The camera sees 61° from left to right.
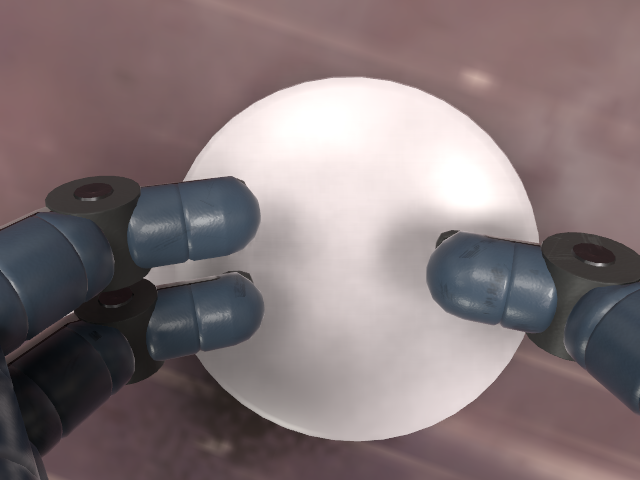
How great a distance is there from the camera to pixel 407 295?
5.45 inches

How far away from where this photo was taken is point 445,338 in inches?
5.51

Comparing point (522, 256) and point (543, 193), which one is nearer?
point (522, 256)

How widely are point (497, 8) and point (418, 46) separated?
0.78 inches

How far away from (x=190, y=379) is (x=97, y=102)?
8.0 cm

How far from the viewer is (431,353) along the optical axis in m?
0.141

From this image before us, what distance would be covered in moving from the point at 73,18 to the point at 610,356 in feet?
0.470

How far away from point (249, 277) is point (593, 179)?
87 millimetres

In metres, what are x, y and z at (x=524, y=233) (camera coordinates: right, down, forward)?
(0.050, -0.002, 0.133)

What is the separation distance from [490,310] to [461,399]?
49 mm

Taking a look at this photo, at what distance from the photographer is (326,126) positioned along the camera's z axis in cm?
13.3

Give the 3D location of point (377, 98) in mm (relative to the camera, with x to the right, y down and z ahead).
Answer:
(14, -34, 131)

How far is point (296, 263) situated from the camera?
140mm

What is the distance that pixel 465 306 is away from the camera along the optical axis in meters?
0.104

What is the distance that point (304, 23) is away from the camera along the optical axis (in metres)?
0.133

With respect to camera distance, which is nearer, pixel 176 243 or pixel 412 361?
pixel 176 243

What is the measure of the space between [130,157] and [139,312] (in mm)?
56

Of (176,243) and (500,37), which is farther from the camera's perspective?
(500,37)

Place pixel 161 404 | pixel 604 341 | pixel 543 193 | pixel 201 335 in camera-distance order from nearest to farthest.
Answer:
pixel 604 341 → pixel 201 335 → pixel 543 193 → pixel 161 404

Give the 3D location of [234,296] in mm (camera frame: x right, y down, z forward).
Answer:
(-18, 12, 112)

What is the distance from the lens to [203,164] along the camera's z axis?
139 millimetres

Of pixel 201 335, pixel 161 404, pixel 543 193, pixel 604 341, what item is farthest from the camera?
pixel 161 404

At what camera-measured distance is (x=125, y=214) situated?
0.307 ft
